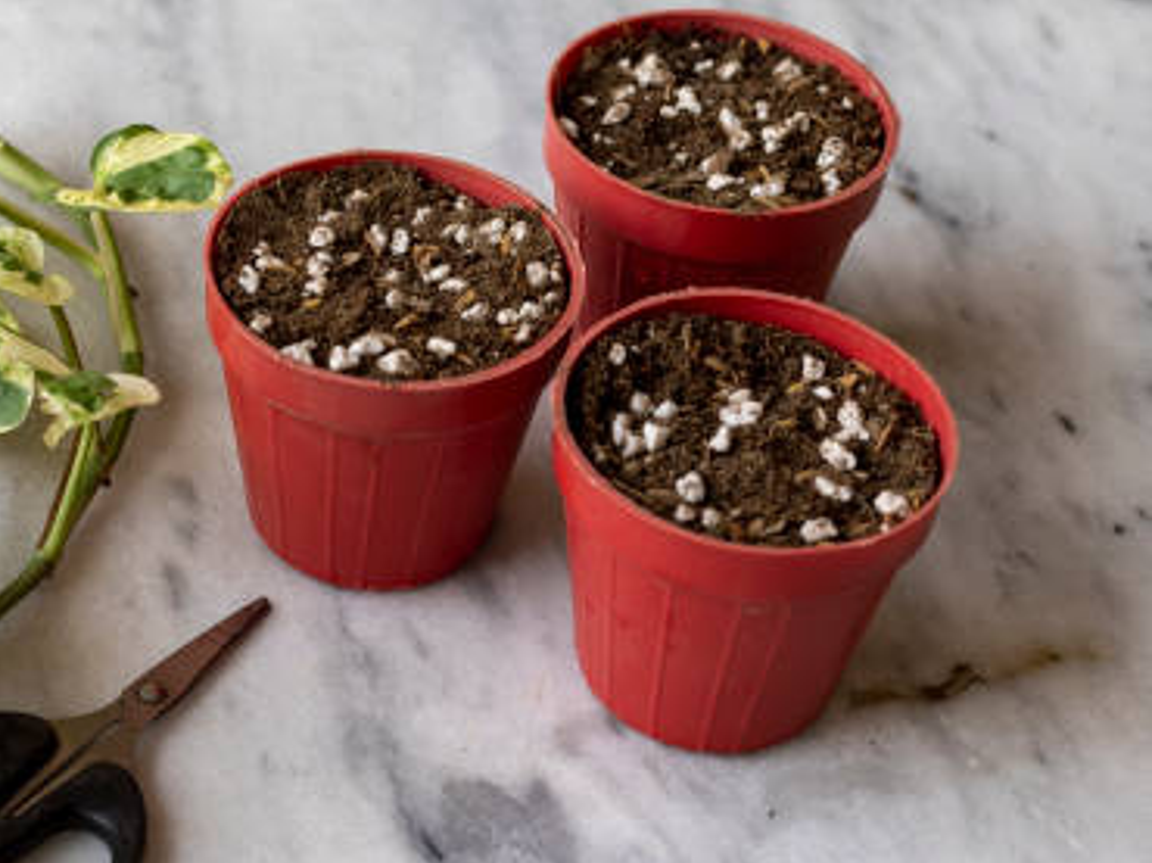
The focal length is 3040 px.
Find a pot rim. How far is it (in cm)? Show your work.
Position in the image: (705, 540)
Opposite edges: (552, 384), (957, 468)
Apparent span = √((957 - 552)² + (468 - 384)²) = 414 px
Physical span ≈ 10.2 cm
Depth = focal length × physical span / apparent span = 3040 × 10.2 / 414 = 74.9 cm
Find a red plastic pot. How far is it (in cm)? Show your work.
Position in the image: (727, 596)
Opposite edges: (661, 739), (829, 309)
Apparent span = √((829 - 661)² + (739 - 309)²) = 462 px
Physical span ≈ 11.3 cm
Depth = focal length × physical span / apparent span = 3040 × 11.3 / 462 = 74.4 cm
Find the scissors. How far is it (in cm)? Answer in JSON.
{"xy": [32, 799], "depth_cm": 74.6}
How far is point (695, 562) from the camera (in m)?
0.73
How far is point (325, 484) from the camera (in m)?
0.79
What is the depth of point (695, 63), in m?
0.89
